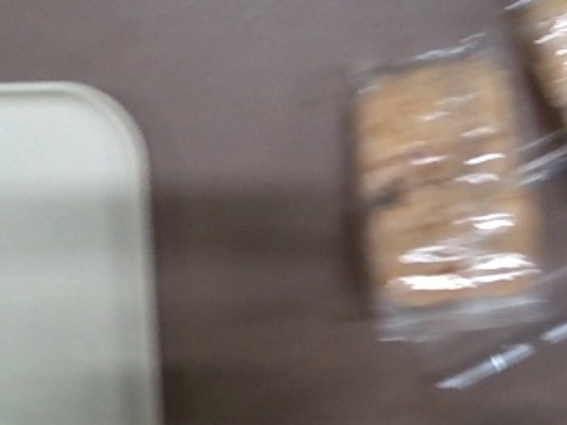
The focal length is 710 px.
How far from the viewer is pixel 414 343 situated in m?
0.340

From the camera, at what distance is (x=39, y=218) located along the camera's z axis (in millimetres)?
317

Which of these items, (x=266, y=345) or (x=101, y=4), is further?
(x=266, y=345)

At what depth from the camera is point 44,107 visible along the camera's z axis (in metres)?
0.310

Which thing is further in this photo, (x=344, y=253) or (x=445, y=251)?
(x=344, y=253)

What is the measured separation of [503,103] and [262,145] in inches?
4.06

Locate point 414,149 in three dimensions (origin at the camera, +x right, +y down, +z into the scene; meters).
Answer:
(0.052, -0.024, 0.288)

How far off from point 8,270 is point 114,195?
61 mm

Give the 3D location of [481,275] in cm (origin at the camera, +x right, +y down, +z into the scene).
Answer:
(7.7, 2.5, 27.5)

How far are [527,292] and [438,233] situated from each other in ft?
0.141

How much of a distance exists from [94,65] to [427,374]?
21.2cm

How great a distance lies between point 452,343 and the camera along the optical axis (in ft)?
1.119

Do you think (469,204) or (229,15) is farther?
(229,15)

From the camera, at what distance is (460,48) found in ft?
1.047

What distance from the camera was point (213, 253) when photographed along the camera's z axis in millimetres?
327

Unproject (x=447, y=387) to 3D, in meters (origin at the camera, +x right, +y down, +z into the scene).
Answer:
(0.081, 0.087, 0.345)

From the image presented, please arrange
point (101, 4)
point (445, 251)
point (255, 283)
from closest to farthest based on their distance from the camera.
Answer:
point (445, 251), point (101, 4), point (255, 283)

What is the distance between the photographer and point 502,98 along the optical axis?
0.971 ft

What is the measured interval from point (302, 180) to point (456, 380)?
4.94 inches

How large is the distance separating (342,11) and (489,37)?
0.065m

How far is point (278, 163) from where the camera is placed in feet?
1.059

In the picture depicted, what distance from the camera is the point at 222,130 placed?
1.045ft

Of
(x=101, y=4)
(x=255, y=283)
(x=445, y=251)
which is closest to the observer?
(x=445, y=251)
